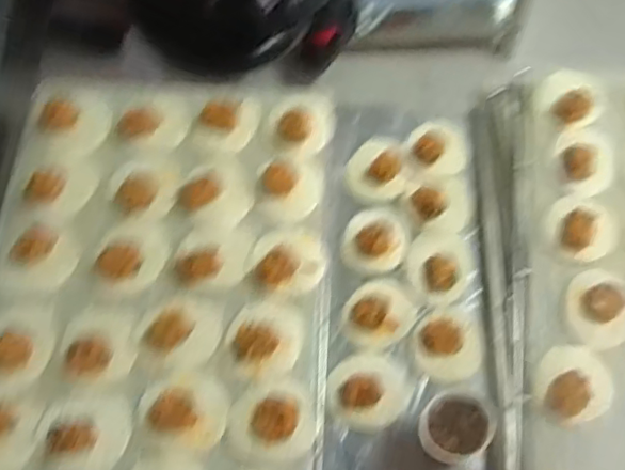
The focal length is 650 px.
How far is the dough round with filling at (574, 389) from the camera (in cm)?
71.1
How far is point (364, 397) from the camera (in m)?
0.744
